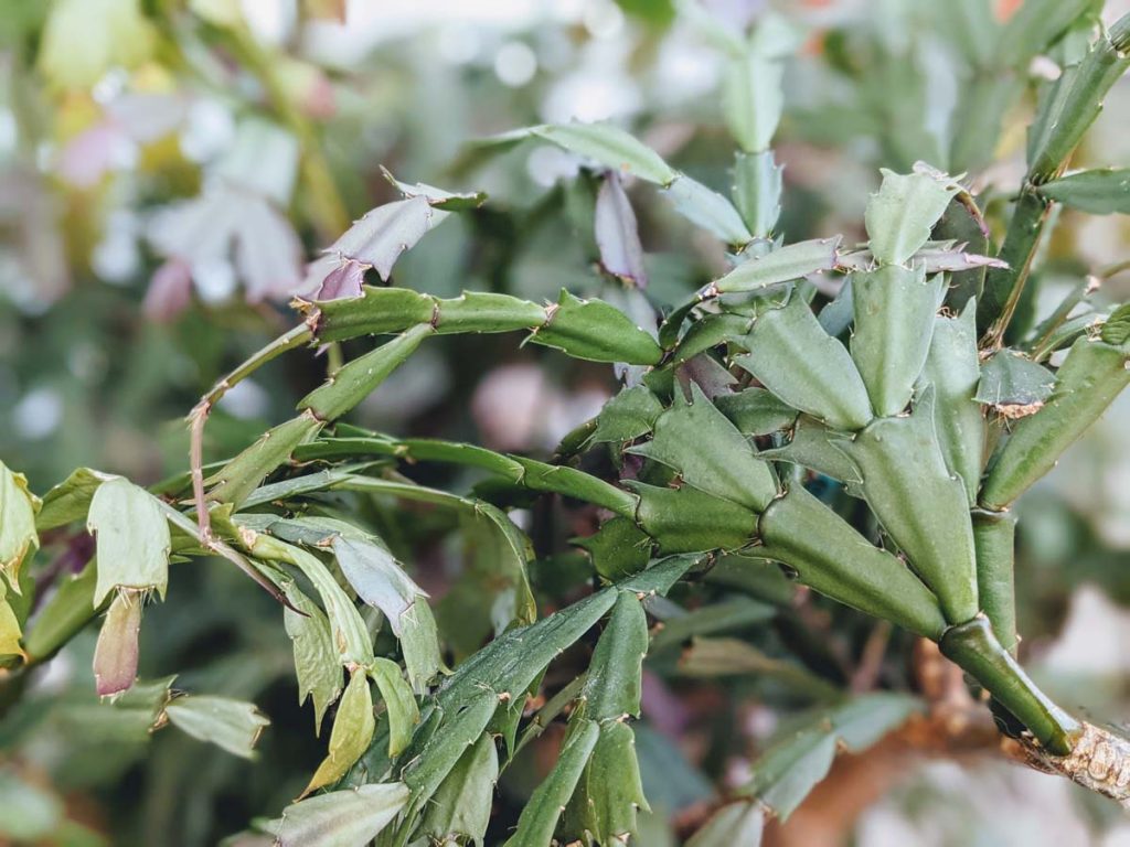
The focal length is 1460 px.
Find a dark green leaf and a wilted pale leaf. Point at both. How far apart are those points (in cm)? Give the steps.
Dark green leaf: pixel (709, 452), depth ≈ 29.8 cm
Wilted pale leaf: pixel (312, 653), depth ≈ 29.4 cm
Difference across the image ≈ 9.0 cm
Depth difference = 29.8 − 29.4 = 0.4 cm
Distance = √(difference across the image² + depth difference²) = √(9.0² + 0.4²) = 9.0 cm
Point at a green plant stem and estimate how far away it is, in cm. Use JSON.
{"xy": [1016, 269], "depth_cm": 33.2}
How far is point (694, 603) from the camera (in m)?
0.385
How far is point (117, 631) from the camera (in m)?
0.283
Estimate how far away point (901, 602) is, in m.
0.289
